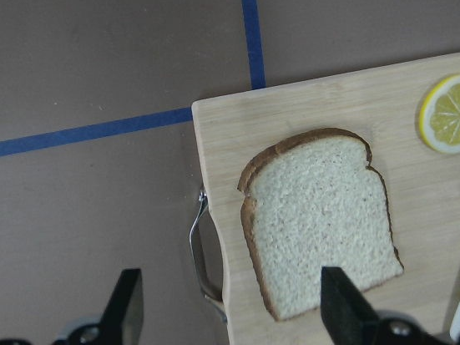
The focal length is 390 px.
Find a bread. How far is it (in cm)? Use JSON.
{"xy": [315, 211], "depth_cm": 27.5}
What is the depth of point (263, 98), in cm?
25.6
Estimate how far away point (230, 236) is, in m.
0.281
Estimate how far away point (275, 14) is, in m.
0.255
